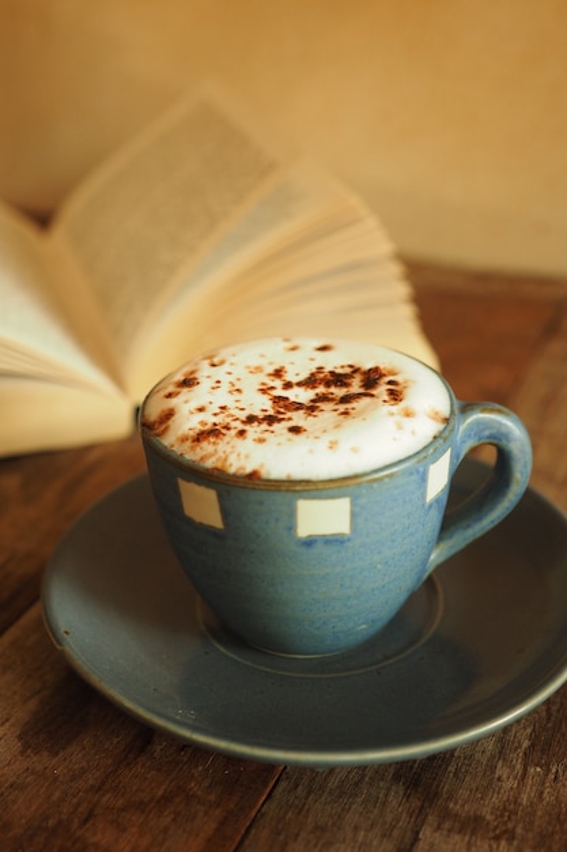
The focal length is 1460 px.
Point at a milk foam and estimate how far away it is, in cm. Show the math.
Location: (297, 408)
Opposite edges: (144, 411), (449, 403)
Size in the image = sqrt((449 - 144)**2 + (411 - 403)**2) = 305 px
Physical size ~ 8.5 cm
Distance = focal length * physical size / size in the image = 1460 * 8.5 / 305 = 40.7 cm
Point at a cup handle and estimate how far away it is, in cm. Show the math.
Location: (496, 482)
Opposite edges: (428, 572), (506, 408)
Size in the image = sqrt((506 - 428)**2 + (572 - 408)**2) = 182 px
Physical size ~ 5.4 cm
Distance = focal length * physical size / size in the image = 1460 * 5.4 / 182 = 43.3 cm
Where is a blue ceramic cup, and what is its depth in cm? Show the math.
Location: (332, 534)
Opposite edges: (185, 569), (528, 479)
Size in the image = sqrt((528 - 185)**2 + (569 - 479)**2) = 355 px
Physical size ~ 9.8 cm
Distance = focal length * physical size / size in the image = 1460 * 9.8 / 355 = 40.3 cm
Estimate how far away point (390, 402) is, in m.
0.406
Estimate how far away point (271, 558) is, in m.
0.399
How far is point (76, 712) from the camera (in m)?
0.425
